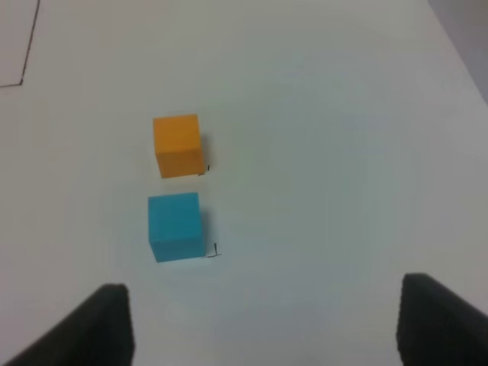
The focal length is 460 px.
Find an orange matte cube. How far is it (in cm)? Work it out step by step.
Pixel: (177, 133)
Opposite edges: (174, 117), (181, 175)
Apparent size = sqrt((181 - 174)^2 + (175 - 117)^2) = 58 px
Actual size: about 5.3 cm
Depth = focal length * actual size / apparent size = 460 * 5.3 / 58 = 42.0 cm
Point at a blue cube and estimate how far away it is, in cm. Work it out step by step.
Pixel: (175, 220)
Opposite edges: (170, 195), (179, 258)
Apparent size = sqrt((179 - 170)^2 + (258 - 195)^2) = 64 px
Actual size: about 5.2 cm
Depth = focal length * actual size / apparent size = 460 * 5.2 / 64 = 37.4 cm
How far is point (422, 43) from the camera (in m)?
0.541
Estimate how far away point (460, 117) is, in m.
0.476
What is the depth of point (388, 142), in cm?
45.8
